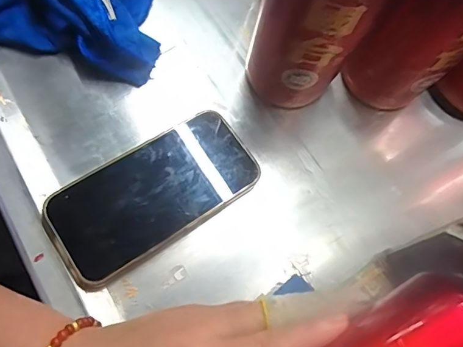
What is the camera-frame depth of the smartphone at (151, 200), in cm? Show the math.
Edge pixels: (58, 250), (240, 141)
Actual size parallel to the image plane: about 16.4 cm
Apparent size = sqrt((240 - 58)^2 + (250 - 141)^2) = 212 px
Focal length: about 440 px
Depth = focal length * actual size / apparent size = 440 * 16.4 / 212 = 34.0 cm
